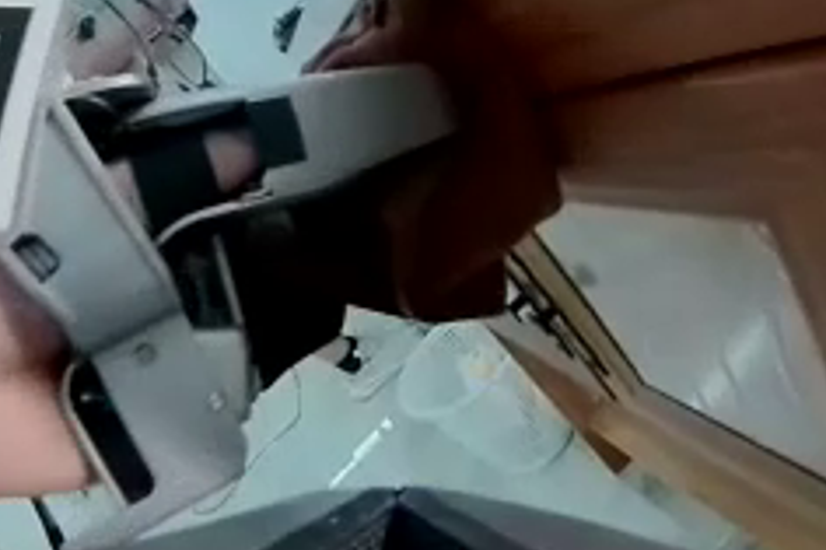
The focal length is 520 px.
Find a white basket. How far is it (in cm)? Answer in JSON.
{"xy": [495, 397], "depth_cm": 84.6}
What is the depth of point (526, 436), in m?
0.89
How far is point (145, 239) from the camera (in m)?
0.12
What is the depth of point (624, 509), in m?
0.73
